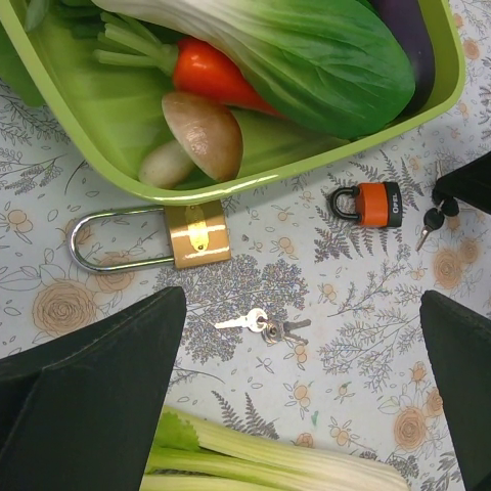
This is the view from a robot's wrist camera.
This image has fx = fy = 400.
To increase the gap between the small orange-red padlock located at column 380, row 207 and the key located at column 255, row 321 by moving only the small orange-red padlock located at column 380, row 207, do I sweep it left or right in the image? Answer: right
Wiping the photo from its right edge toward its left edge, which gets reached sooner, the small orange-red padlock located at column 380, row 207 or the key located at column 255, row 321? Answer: the small orange-red padlock
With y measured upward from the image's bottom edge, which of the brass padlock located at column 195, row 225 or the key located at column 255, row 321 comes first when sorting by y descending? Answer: the brass padlock
